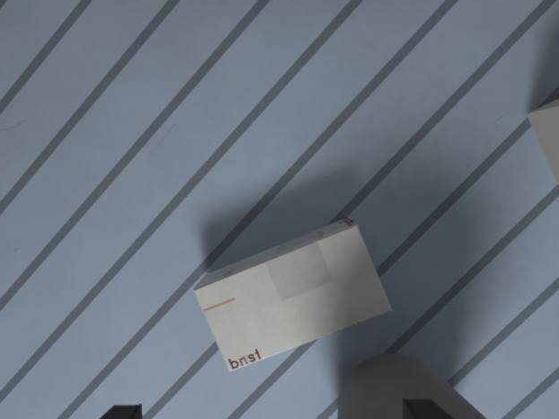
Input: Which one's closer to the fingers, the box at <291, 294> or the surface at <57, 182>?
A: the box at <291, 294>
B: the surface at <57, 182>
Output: A
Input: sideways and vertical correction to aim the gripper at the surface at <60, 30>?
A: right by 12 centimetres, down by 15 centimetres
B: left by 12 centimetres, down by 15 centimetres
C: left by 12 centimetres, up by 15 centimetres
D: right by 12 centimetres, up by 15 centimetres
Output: C
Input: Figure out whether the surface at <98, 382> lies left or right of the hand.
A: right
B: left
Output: B
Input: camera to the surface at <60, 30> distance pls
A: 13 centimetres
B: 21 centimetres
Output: B
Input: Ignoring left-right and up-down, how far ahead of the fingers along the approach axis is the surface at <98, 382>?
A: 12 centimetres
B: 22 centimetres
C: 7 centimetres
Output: A
